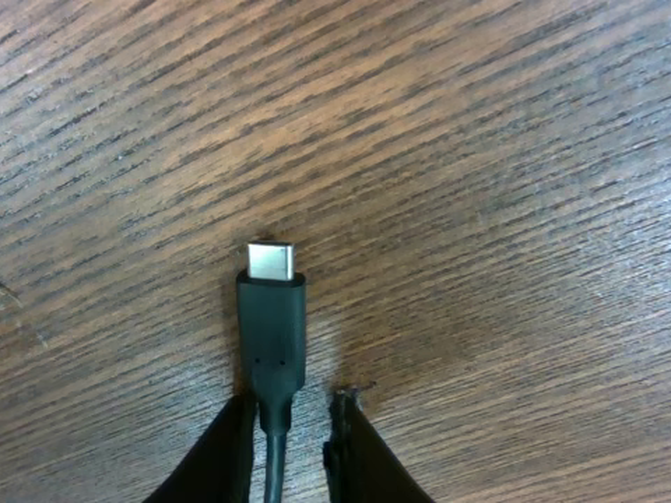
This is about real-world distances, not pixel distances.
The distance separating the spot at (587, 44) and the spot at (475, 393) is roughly 0.067 m.
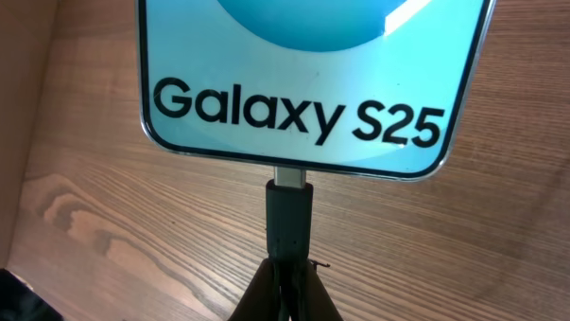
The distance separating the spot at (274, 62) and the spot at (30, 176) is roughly 0.811 m.
